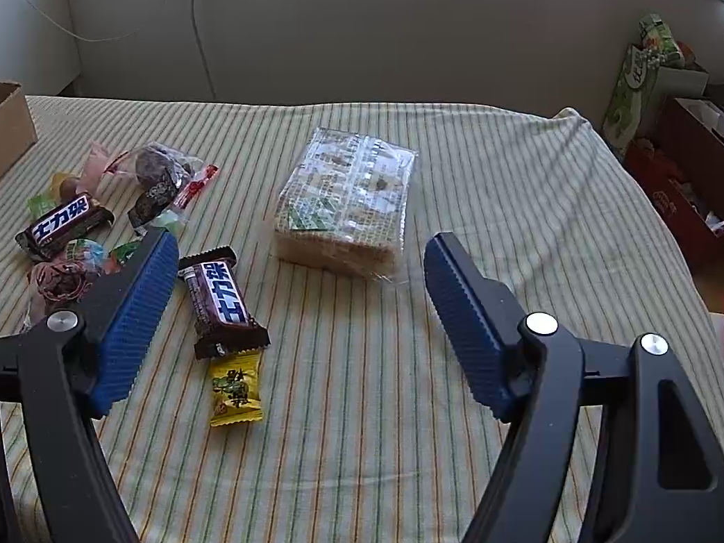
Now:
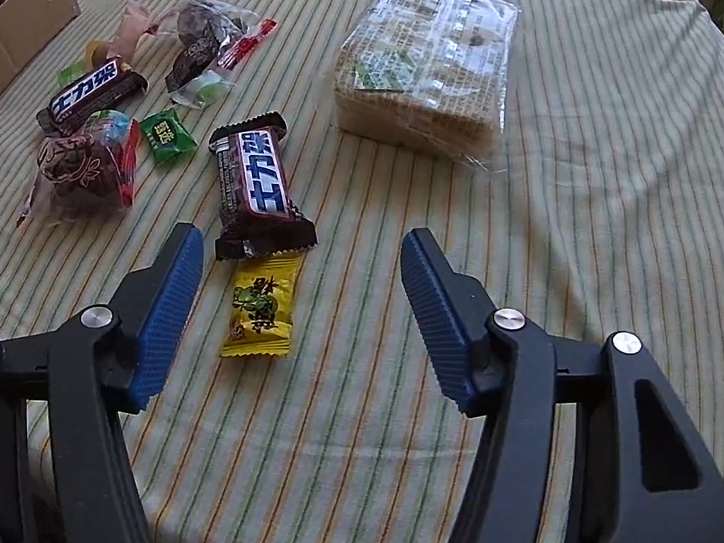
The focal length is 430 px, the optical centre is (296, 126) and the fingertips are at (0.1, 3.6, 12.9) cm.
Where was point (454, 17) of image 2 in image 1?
[363, 168]
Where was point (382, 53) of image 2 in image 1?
[310, 201]
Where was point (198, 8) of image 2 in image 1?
[154, 155]
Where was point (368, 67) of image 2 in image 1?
[300, 213]
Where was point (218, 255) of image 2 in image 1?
[197, 355]
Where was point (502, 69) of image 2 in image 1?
[402, 207]
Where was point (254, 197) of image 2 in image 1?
[221, 312]
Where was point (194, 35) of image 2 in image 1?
[152, 178]
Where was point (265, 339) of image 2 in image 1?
[243, 411]
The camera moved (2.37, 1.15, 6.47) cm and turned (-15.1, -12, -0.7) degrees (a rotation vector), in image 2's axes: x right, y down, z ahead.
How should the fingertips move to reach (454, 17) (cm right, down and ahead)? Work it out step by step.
Match in image 1: (363, 168)
Lens distortion: too large to triangulate
Depth by eye ≈ 20.9 cm
Right of the camera ≈ 8.3 cm
Down from the camera ≈ -5.7 cm
Offset = (right, down, depth) − fingertips = (8.3, -5.7, 20.9) − (0.1, 3.6, 12.9) = (8.2, -9.3, 8.0) cm
Would the fingertips close on that exact spot? no
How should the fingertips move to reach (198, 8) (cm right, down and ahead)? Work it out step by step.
Match in image 1: (154, 155)
Lens distortion: small
Without the rotation = (154, 155) rotated by (15.1, 12, 0.7) degrees = (248, 40)
Shift in x = 248 − 198 = 50 px
Pixels from centre = 248 − 296 = -48 px
Depth = (focal length × move right − pixels from centre × move ahead) ÷ shift = (430 × 2.37 − (-48) × 6.47) ÷ 50 = (1019.1 − (-310.56)) ÷ 50 = 1329.66 ÷ 50 = 26.6 cm
Right of the camera ≈ -6.3 cm
Down from the camera ≈ -7.6 cm
Offset = (right, down, depth) − fingertips = (-6.3, -7.6, 26.6) − (0.1, 3.6, 12.9) = (-6.4, -11.2, 13.7) cm
Would the fingertips close on that exact spot? no
